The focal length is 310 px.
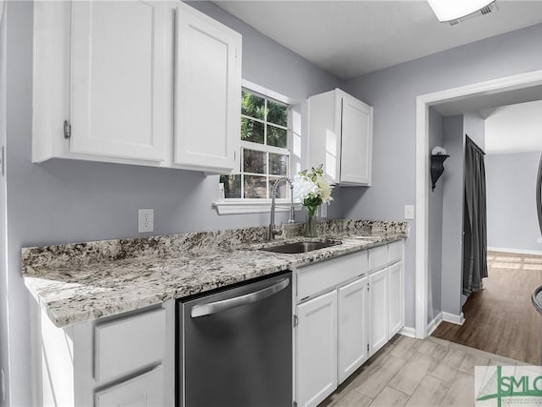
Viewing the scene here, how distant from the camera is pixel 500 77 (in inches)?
94.9

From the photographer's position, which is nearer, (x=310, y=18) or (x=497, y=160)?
(x=310, y=18)

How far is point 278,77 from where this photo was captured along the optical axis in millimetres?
2524

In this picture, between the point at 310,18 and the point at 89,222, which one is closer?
the point at 89,222

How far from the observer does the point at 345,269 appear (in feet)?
6.49

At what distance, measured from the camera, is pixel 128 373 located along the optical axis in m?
0.93

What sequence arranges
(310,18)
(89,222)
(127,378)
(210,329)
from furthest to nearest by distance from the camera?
(310,18) > (89,222) > (210,329) > (127,378)

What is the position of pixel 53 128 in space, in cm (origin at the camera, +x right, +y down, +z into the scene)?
(-78, -27, 112)

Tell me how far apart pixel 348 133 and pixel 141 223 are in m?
1.92

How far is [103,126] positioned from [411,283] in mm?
2739

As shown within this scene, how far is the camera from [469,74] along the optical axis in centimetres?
256

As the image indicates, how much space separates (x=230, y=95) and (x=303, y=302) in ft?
3.81

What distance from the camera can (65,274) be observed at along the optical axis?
124cm

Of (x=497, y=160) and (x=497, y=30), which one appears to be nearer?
(x=497, y=30)

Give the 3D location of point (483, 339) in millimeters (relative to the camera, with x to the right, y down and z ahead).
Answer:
(1910, 1225, 2830)

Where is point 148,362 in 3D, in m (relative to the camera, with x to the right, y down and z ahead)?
(-0.38, 0.50, 0.97)

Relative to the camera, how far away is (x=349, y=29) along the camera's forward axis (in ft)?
7.71

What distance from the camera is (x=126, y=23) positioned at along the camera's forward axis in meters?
1.25

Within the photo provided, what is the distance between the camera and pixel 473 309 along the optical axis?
370cm

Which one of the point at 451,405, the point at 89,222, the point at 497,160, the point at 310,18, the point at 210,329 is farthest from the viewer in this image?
the point at 497,160

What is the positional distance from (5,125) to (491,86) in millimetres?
3090

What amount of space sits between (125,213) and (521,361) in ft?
9.98

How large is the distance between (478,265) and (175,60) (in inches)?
175
